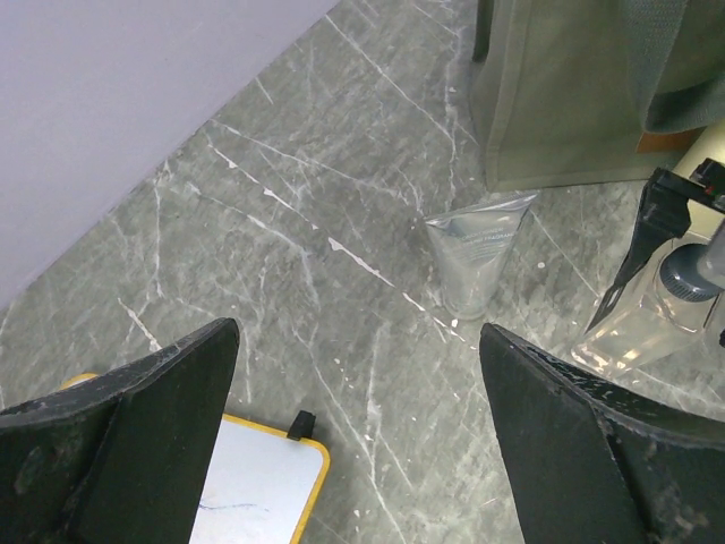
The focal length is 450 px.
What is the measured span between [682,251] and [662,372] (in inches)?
7.64

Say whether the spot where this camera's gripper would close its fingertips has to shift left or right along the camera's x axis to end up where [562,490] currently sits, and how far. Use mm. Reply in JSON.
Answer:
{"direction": "right", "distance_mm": 38}

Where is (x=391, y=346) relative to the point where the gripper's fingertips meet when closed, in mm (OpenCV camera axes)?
(30, 56, 316)

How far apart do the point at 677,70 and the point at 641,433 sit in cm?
38.9

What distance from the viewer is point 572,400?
0.084m

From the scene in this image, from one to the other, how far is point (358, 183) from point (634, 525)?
50.6 centimetres

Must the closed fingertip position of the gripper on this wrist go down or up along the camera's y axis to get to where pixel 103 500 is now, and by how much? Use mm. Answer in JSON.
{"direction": "down", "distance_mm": 20}

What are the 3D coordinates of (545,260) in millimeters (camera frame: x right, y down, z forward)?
(197, -16, 473)

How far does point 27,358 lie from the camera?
1.733 ft

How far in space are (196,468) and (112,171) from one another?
0.565 metres

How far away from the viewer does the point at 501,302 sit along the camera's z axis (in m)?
0.464

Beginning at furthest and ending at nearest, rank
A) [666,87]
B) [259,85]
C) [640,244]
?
[259,85]
[666,87]
[640,244]

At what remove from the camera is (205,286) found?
20.75 inches

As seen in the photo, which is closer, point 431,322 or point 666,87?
point 666,87

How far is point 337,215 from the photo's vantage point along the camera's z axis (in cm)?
53.5

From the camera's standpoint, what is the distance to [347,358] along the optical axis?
1.532 ft

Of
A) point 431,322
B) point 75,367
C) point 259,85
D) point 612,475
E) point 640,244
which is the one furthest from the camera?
point 259,85

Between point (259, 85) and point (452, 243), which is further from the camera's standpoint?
point (259, 85)

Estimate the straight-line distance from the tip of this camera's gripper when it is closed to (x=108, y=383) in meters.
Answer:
0.080

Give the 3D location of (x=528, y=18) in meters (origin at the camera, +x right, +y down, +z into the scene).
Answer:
(0.120, -0.184, 0.315)

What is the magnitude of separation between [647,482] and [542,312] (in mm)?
418

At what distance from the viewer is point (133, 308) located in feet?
1.743

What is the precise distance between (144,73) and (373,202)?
1.035 feet

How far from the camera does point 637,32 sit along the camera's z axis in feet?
0.937

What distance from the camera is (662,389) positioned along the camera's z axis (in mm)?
408

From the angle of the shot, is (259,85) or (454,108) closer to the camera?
(454,108)

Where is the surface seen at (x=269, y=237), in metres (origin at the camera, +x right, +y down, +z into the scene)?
(-0.112, -0.046, 0.539)
